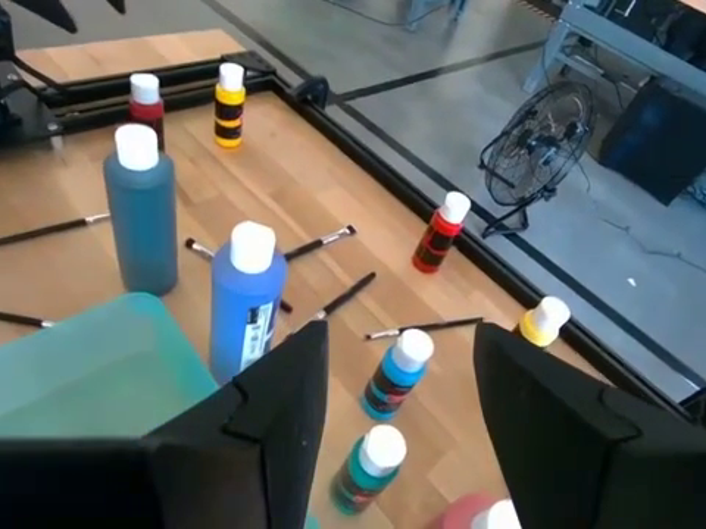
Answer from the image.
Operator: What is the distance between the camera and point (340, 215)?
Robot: 0.58 m.
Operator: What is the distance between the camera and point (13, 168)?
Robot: 0.50 m.
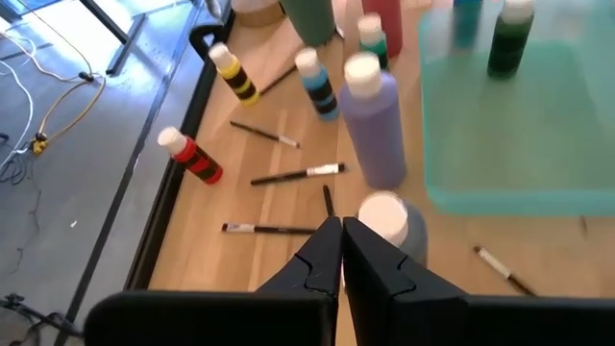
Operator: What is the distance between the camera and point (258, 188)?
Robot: 0.42 m.
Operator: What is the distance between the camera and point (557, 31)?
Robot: 0.37 m.
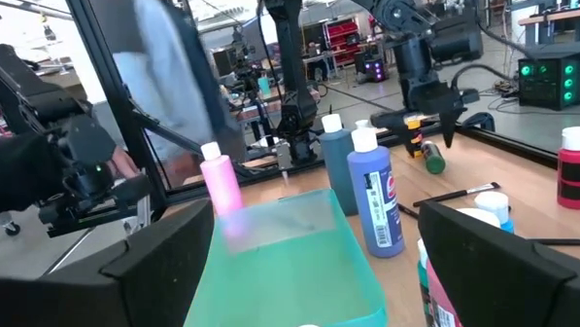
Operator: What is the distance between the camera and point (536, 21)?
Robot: 3.10 m.
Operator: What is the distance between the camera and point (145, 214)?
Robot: 0.68 m.
